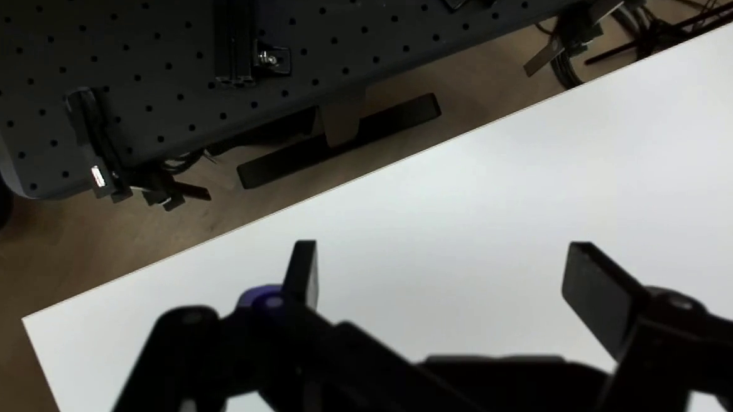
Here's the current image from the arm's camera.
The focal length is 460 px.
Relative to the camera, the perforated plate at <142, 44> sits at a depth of 41.9 cm.
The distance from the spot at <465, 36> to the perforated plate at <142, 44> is 30.1 cm.
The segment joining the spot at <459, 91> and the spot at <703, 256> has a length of 89.0 cm.
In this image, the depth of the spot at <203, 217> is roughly 136.7 cm.
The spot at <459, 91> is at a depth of 140.0 cm.
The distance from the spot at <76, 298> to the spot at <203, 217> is 79.1 cm.
